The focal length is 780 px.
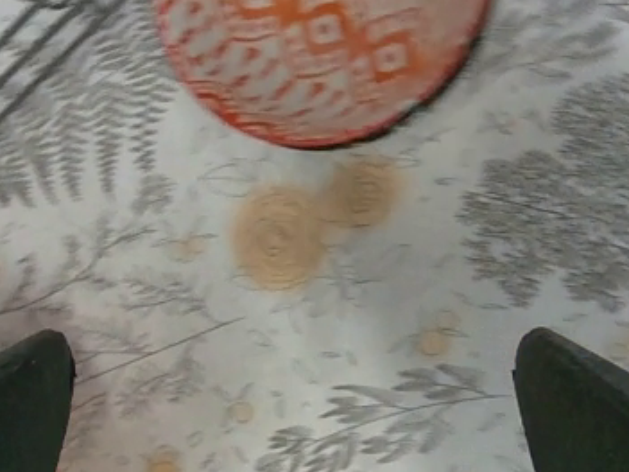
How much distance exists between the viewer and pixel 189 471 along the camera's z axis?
1.130ft

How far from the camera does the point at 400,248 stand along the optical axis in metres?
0.318

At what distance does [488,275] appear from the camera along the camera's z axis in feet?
1.011

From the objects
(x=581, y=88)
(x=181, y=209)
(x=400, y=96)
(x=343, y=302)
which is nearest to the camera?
(x=400, y=96)

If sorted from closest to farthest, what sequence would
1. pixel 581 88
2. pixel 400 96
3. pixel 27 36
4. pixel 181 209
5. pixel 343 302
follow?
pixel 400 96 < pixel 581 88 < pixel 343 302 < pixel 181 209 < pixel 27 36

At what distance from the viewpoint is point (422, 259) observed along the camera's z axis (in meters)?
0.316

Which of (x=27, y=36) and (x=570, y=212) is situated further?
(x=27, y=36)

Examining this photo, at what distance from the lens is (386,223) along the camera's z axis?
0.320 meters

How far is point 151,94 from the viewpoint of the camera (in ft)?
1.152

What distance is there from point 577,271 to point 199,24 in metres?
0.170

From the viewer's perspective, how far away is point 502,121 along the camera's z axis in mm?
307

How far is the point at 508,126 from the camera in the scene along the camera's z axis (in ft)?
1.005

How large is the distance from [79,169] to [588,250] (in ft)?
0.744

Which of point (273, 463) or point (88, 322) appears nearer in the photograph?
point (273, 463)

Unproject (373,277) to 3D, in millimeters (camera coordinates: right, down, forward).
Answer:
(24, 17, 321)

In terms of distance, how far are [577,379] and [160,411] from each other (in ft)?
0.858

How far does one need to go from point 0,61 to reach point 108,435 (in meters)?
0.187

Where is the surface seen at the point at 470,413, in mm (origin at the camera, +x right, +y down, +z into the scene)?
(62, 71, 309)

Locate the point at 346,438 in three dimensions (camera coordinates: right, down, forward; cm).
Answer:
(1.3, 8.5, 32.4)

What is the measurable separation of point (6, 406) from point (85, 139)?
0.863ft

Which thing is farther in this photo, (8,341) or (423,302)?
(8,341)

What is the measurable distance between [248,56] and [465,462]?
18.1cm

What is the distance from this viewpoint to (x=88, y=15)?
1.184 feet
